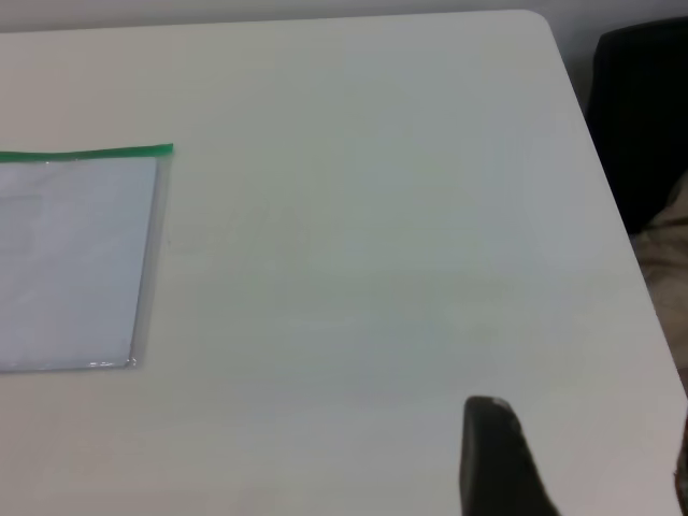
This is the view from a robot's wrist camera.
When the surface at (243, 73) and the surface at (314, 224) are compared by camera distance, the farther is the surface at (243, 73).
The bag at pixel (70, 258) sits 0.570 m from the camera.
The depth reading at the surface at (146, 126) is 0.659 m.
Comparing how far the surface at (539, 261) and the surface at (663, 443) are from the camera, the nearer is the surface at (663, 443).
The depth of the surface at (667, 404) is 0.486 m.
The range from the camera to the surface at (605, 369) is 0.502 m.
